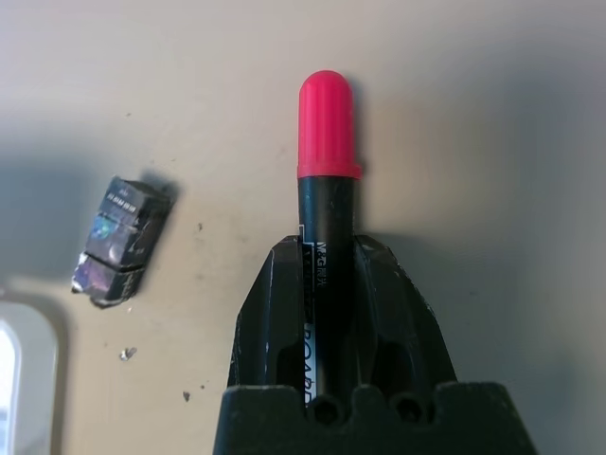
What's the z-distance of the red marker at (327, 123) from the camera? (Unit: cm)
~11.1 cm

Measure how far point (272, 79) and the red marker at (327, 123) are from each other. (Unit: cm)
~3.0 cm

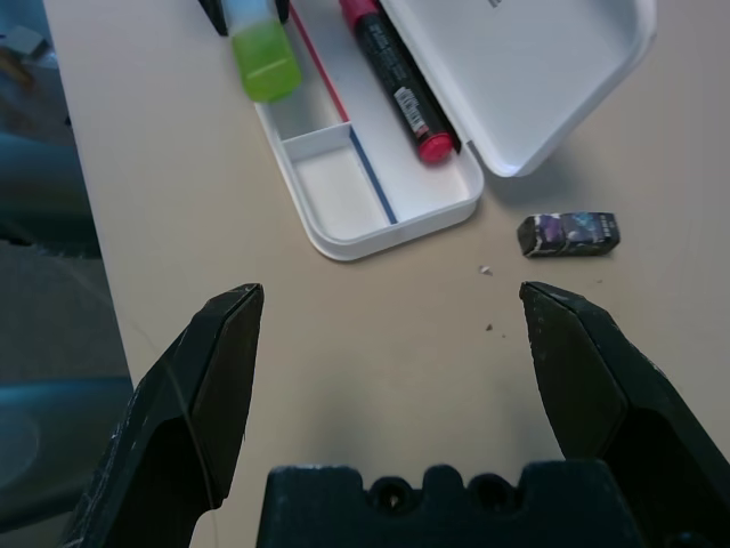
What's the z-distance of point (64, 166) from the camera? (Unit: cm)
~43.2 cm

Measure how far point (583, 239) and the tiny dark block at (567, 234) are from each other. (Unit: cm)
~0.8 cm

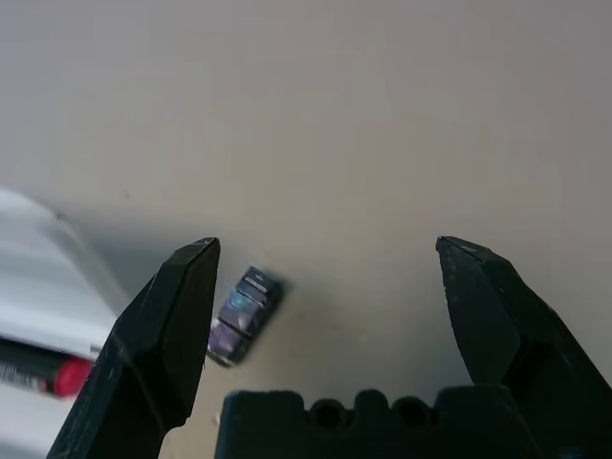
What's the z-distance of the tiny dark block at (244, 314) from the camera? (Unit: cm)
~16.6 cm

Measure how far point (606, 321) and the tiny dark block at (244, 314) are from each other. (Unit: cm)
~15.1 cm

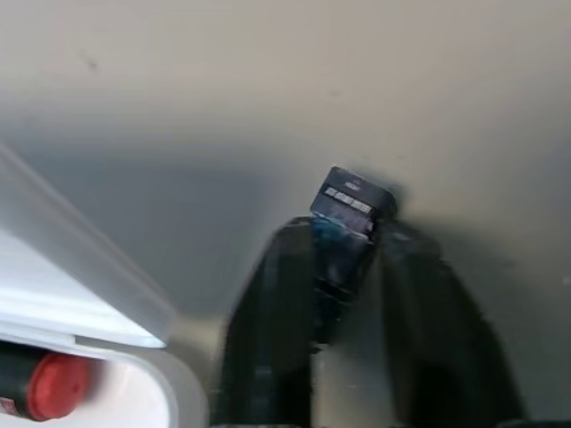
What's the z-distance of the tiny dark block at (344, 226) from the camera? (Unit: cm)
~12.2 cm

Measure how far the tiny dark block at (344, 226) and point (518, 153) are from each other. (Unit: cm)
~4.8 cm

